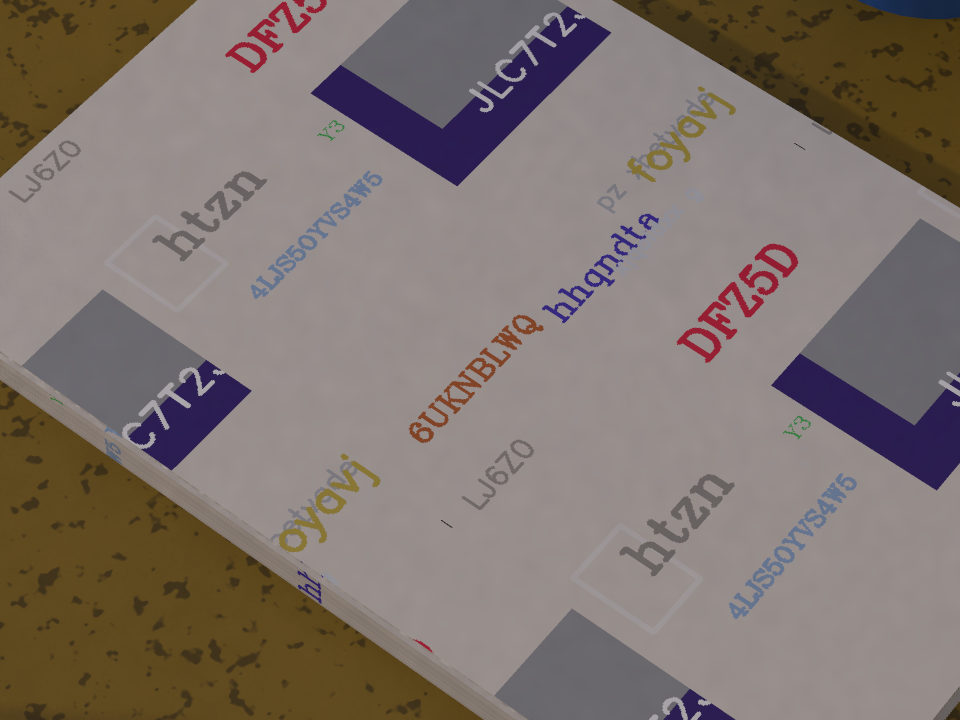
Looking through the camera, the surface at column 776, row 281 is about 681 mm away.
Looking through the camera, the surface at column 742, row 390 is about 665 mm away.
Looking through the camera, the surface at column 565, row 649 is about 630 mm away.
